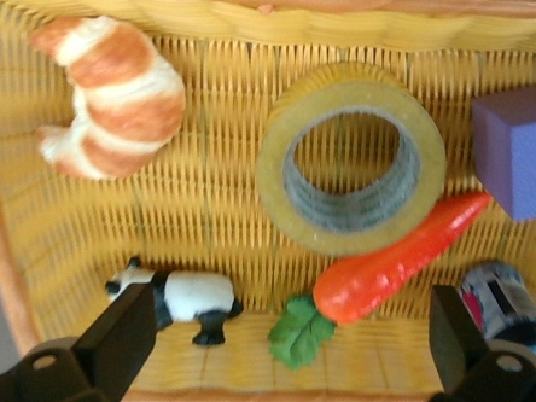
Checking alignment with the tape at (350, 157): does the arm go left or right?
Right

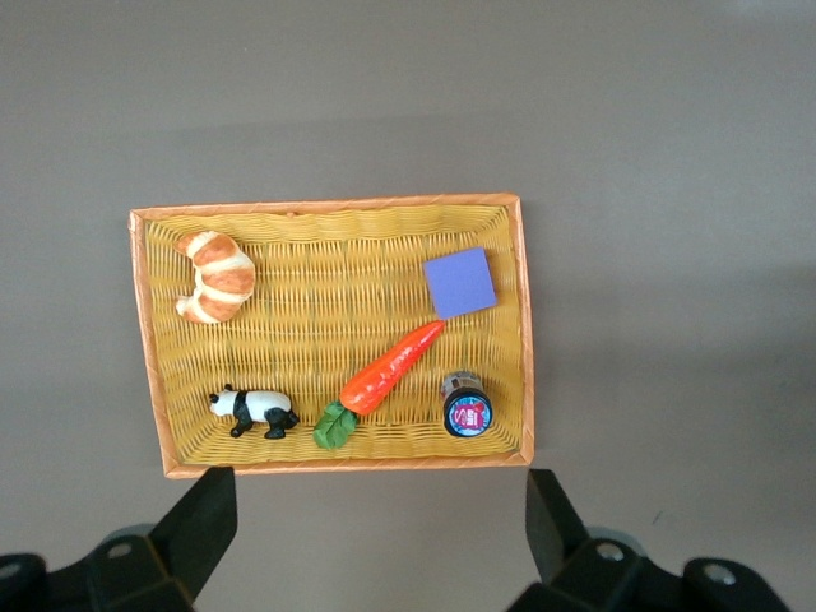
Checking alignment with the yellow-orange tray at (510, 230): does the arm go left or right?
Right

